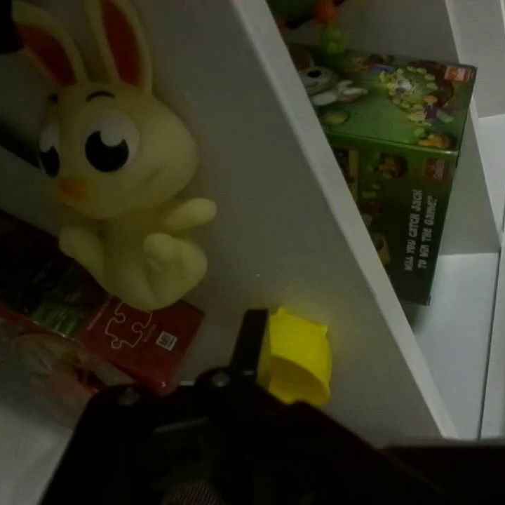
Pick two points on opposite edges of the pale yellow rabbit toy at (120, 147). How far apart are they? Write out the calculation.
True size ≈ 5.4 cm
Edges: (40, 166), (189, 131)
Size in the image = √((189 - 40)² + (166 - 131)²) = 153 px
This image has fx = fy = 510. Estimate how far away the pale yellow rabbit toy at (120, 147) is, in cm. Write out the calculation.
Distance from the camera = focal length · true size / size in the image = 510 · 5.4 / 153 = 18.0 cm
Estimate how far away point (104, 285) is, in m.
0.221
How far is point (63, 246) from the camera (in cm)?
21.1
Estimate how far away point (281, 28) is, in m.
0.427
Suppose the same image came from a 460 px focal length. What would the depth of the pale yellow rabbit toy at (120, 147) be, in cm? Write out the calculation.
Distance from the camera = focal length · true size / size in the image = 460 · 5.4 / 153 = 16.2 cm
